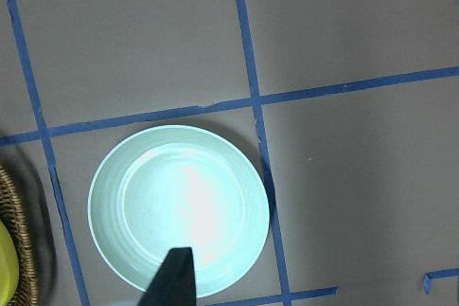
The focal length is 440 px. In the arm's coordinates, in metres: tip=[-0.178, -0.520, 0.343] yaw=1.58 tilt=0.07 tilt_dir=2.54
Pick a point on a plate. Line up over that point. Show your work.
Plate: at (174, 186)
Where the gripper would land: (300, 139)
Offset right in the picture ≈ -0.141 m
Offset up in the picture ≈ -0.050 m
Picture right, in the arm's axes = (cos(yaw), sin(yaw)) = (cos(1.58), sin(1.58)) = (-0.009, 1.000)
Picture up, in the arm's axes = (-sin(yaw), cos(yaw)) = (-1.000, -0.009)
Move = offset right · picture right + offset up · picture up = -0.141 · (-0.009, 1.000) + (-0.050) · (-1.000, -0.009) = (0.051, -0.141) m
Target = tip + move = (-0.178, -0.520) + (0.051, -0.141) = (-0.127, -0.661) m
Distance to move = √(0.051² + (-0.141)²) = 0.150 m
Lined up before the move (within 0.02 m)? 0.150 ≥ 0.02, so no
